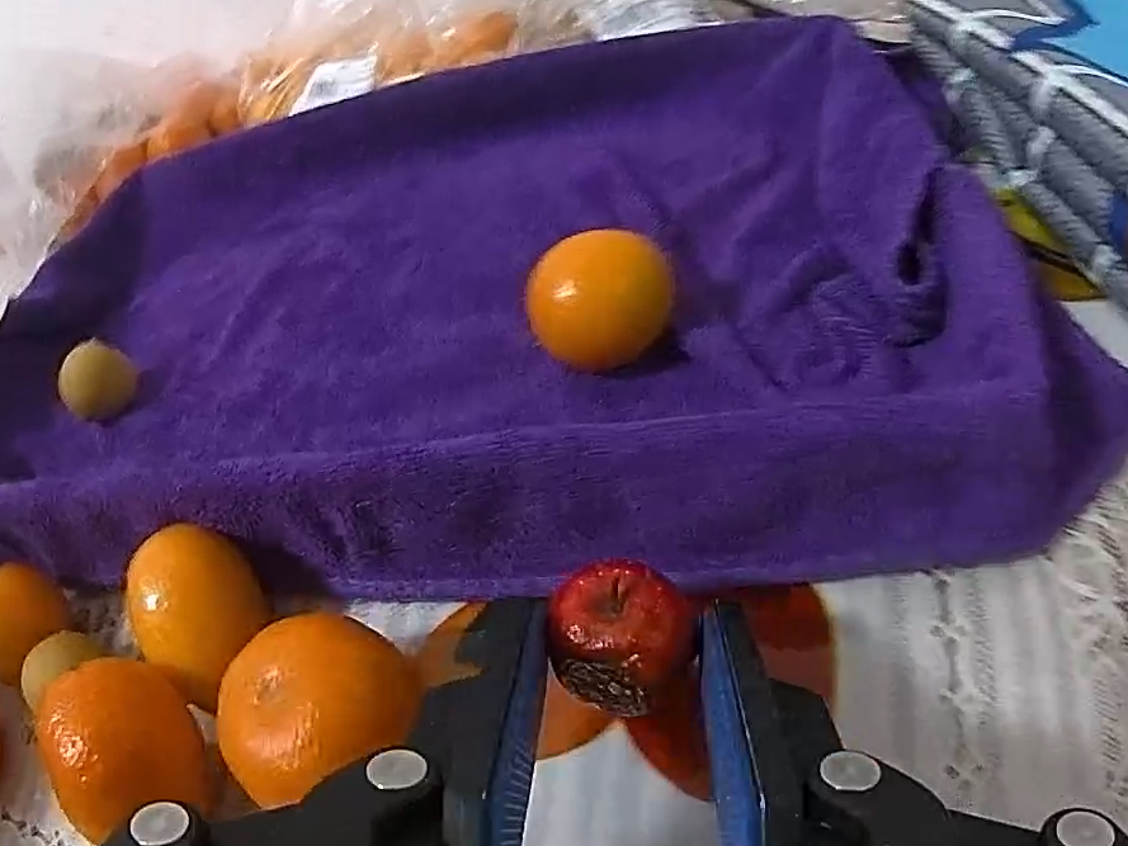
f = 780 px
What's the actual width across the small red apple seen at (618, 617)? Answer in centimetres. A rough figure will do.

Around 2 centimetres across.

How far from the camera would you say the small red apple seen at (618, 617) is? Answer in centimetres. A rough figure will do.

Depth: 12 centimetres.

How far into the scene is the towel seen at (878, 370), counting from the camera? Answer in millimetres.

170 millimetres from the camera.

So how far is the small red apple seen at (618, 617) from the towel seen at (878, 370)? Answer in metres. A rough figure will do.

Around 0.09 metres, point to point.

